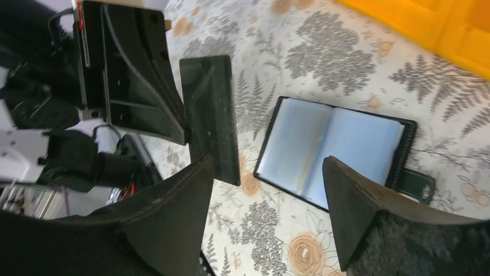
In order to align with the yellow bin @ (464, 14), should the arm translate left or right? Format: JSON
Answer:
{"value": "right"}
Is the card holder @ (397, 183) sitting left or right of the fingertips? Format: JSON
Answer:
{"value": "right"}
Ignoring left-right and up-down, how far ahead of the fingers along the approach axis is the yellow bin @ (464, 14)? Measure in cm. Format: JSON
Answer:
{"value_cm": 9.5}
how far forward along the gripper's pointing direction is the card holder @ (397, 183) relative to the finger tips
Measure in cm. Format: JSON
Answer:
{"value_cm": 3.0}
